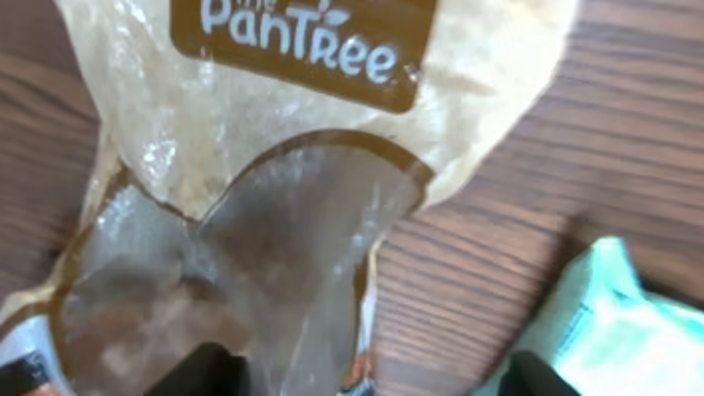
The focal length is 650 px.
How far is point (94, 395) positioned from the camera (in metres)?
0.217

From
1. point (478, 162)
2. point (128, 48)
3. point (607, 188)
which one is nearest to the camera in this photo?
point (128, 48)

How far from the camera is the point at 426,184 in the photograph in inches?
7.18

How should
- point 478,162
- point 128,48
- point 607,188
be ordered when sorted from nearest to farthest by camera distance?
point 128,48, point 478,162, point 607,188

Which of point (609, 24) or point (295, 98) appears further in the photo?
point (609, 24)

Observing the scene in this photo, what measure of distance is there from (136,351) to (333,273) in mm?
73

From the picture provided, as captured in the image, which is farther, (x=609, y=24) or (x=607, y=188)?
(x=607, y=188)

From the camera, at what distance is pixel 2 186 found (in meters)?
0.228

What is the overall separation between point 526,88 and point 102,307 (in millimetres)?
151

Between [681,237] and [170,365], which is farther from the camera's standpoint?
[681,237]

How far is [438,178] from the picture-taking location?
7.40 inches

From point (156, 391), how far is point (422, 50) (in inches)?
4.54

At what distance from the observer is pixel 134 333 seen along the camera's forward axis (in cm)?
21.2

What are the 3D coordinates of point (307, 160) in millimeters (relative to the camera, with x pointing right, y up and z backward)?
(-13, 11, -183)

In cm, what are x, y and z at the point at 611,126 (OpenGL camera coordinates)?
(8.8, 2.4, -21.6)

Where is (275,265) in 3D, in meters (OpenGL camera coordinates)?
(-0.022, -0.019, -0.191)

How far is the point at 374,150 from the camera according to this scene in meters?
0.178

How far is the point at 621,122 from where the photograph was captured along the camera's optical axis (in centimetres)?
21.5

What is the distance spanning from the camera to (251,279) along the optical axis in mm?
194

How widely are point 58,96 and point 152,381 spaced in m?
0.098

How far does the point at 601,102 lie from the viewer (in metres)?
0.213

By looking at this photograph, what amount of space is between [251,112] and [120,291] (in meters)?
0.082

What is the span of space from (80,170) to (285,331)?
0.310ft
